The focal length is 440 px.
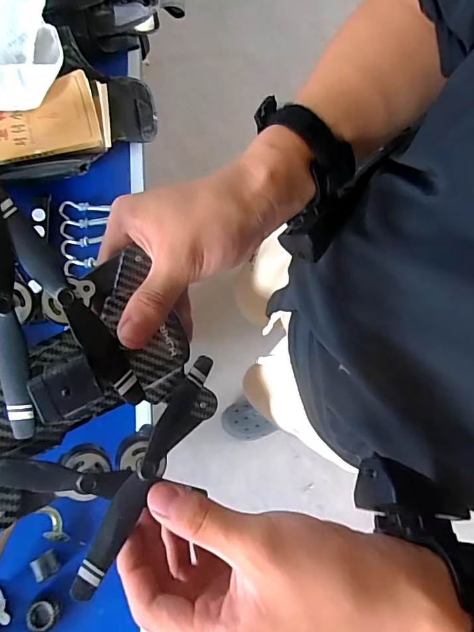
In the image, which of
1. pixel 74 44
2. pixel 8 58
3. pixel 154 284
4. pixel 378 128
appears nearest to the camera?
pixel 154 284

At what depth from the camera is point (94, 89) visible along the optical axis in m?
0.707

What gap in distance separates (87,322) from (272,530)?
143 millimetres

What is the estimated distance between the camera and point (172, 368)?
0.263 meters

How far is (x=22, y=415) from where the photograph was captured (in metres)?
0.227

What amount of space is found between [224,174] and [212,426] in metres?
1.127

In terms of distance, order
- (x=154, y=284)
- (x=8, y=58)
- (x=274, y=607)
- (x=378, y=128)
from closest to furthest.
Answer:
(x=274, y=607) < (x=154, y=284) < (x=378, y=128) < (x=8, y=58)

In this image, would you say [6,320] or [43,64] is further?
[43,64]

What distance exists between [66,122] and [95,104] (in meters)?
0.064

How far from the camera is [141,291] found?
0.243 metres

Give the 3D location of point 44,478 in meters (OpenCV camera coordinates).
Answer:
(-0.104, 0.087, 0.233)

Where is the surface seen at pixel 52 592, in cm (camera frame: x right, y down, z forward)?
(-22.9, 33.7, 54.2)

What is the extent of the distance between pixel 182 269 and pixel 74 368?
0.079 metres

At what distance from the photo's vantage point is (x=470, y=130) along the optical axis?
0.771 ft

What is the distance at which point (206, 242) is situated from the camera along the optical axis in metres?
0.252

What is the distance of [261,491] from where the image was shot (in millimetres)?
1326

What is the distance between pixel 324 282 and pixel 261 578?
0.770ft

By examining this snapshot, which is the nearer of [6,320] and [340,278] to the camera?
[6,320]

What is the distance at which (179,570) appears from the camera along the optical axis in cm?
26.1

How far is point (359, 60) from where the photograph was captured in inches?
11.77

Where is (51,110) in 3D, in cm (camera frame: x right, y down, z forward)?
(-30.5, -33.8, 67.1)

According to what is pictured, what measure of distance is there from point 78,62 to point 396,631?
84.0 cm

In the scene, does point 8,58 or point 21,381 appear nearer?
point 21,381
